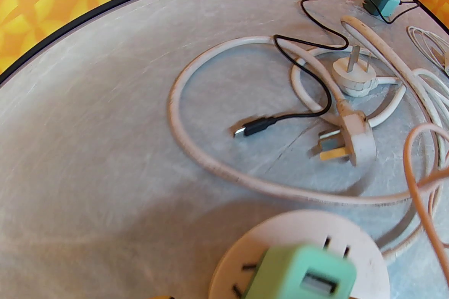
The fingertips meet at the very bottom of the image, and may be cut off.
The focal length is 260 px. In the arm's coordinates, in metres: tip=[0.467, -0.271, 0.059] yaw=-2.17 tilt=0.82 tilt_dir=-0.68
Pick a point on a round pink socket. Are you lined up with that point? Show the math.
Round pink socket: at (359, 248)
Where the gripper would land if lowered vertically: (227, 291)
Offset right in the picture ≈ 0.071 m
Offset up in the picture ≈ 0.017 m
Picture right, in the arm's axes = (cos(yaw), sin(yaw)) = (cos(-2.17), sin(-2.17)) = (-0.564, -0.826)
Picture up, in the arm's axes = (-sin(yaw), cos(yaw)) = (0.826, -0.564)
Move = offset right × picture right + offset up × picture up = 0.071 × (-0.564, -0.826) + 0.017 × (0.826, -0.564) = (-0.026, -0.068) m
Target = tip + move = (0.467, -0.271) + (-0.026, -0.068) = (0.441, -0.339) m
Distance to move = √((-0.026)² + (-0.068)²) = 0.073 m
Lined up (within 0.02 m)? 0.073 ≥ 0.02, so no
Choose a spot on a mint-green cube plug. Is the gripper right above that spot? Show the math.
Mint-green cube plug: at (297, 290)
Where the gripper would land if lowered vertically: (227, 291)
Offset right in the picture ≈ 0.018 m
Offset up in the picture ≈ 0.004 m
Picture right, in the arm's axes = (cos(yaw), sin(yaw)) = (cos(-2.17), sin(-2.17)) = (-0.564, -0.826)
Picture up, in the arm's axes = (-sin(yaw), cos(yaw)) = (0.826, -0.564)
Move = offset right × picture right + offset up × picture up = 0.018 × (-0.564, -0.826) + 0.004 × (0.826, -0.564) = (-0.007, -0.017) m
Target = tip + move = (0.467, -0.271) + (-0.007, -0.017) = (0.460, -0.288) m
Distance to move = √((-0.007)² + (-0.017)²) = 0.018 m
Lined up (within 0.02 m)? 0.018 < 0.02, so yes
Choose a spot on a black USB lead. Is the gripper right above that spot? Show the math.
Black USB lead: at (255, 126)
Where the gripper would land if lowered vertically: (227, 291)
Offset right in the picture ≈ 0.020 m
Offset up in the picture ≈ 0.098 m
Picture right, in the arm's axes = (cos(yaw), sin(yaw)) = (cos(-2.17), sin(-2.17)) = (-0.564, -0.826)
Picture up, in the arm's axes = (-sin(yaw), cos(yaw)) = (0.826, -0.564)
Move = offset right × picture right + offset up × picture up = 0.020 × (-0.564, -0.826) + 0.098 × (0.826, -0.564) = (0.070, -0.072) m
Target = tip + move = (0.467, -0.271) + (0.070, -0.072) = (0.537, -0.343) m
Distance to move = √(0.070² + (-0.072)²) = 0.100 m
Lined up (within 0.02 m)? 0.100 ≥ 0.02, so no
